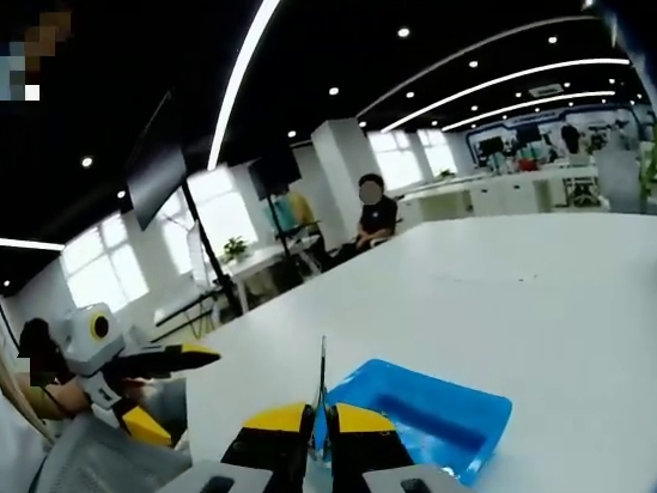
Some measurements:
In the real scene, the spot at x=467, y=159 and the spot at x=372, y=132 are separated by 309 cm, point to point.
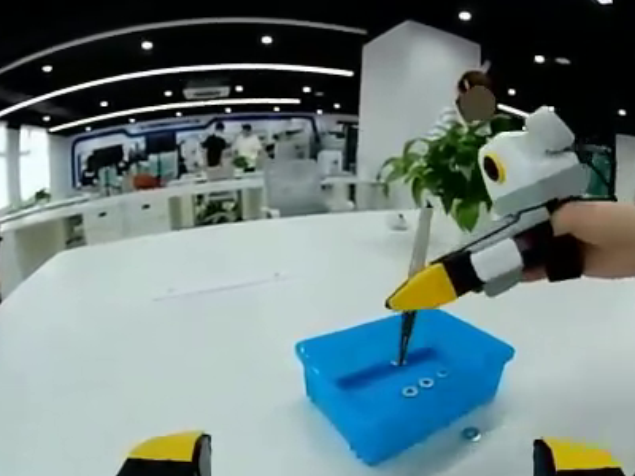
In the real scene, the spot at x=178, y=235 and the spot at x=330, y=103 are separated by 475 cm, point to point.
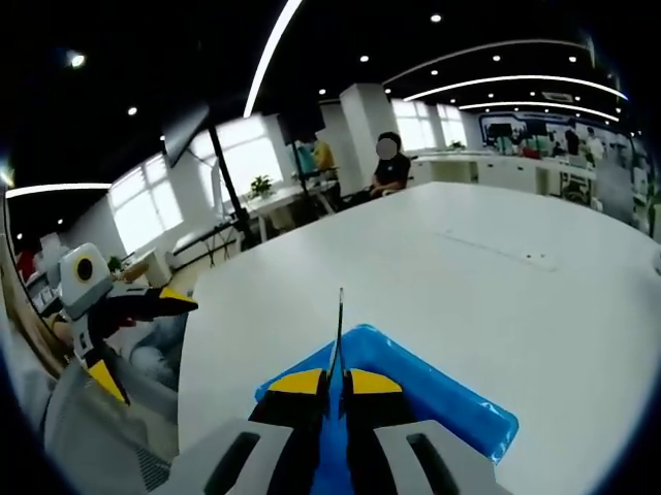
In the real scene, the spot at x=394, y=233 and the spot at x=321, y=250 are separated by 18 cm, point to point.
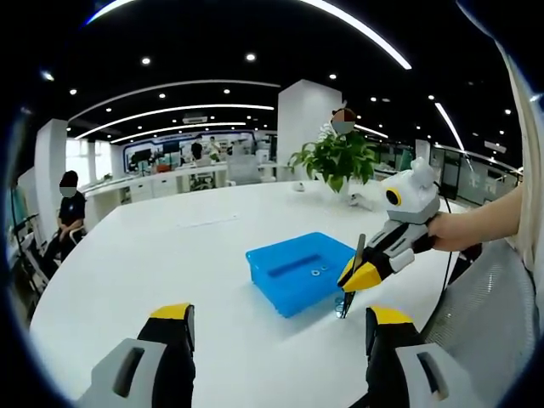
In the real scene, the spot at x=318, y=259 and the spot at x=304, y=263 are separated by 3 cm, point to point.
